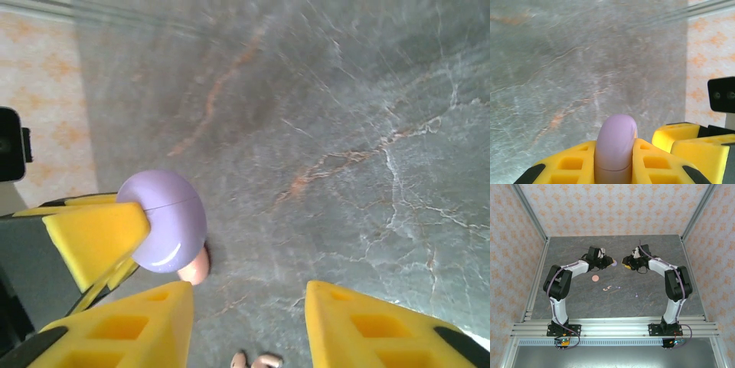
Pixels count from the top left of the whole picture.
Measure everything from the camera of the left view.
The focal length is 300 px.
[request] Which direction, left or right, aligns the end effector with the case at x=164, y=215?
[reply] Left for the case at x=164, y=215.
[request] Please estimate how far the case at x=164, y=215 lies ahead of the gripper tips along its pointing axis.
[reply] 4.2 cm.
